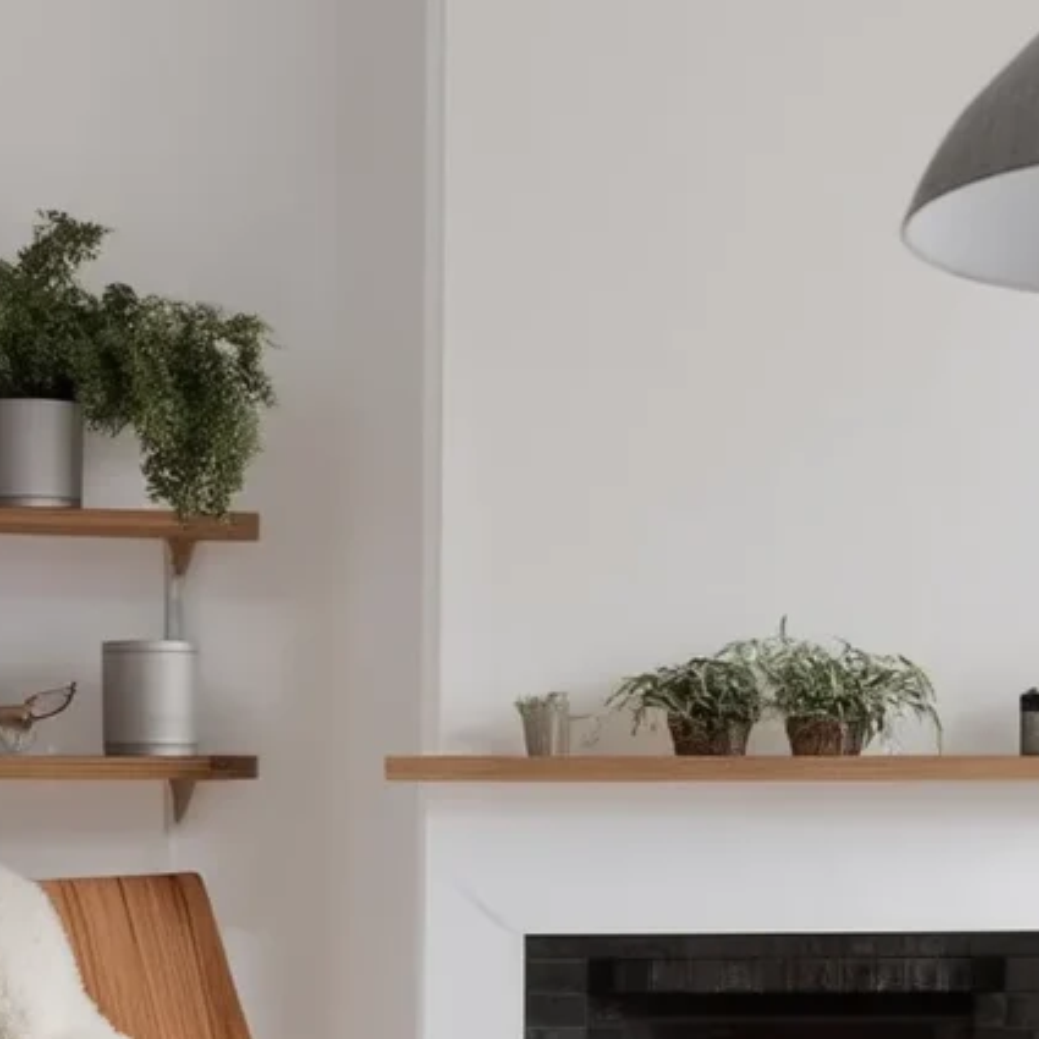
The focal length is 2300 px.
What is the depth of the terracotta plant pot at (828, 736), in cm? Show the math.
Endpoints: (786, 736), (862, 736)
Real size ≈ 12.5 cm
Apparent size = 862 - 786 = 76 px
Distance from the camera = focal length × real size / apparent size = 2300 × 12.5 / 76 = 378.3 cm
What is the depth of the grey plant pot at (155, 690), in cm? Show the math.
Endpoints: (149, 639), (149, 756)
Real size ≈ 19.2 cm
Apparent size = 756 - 639 = 117 px
Distance from the camera = focal length × real size / apparent size = 2300 × 19.2 / 117 = 377.4 cm
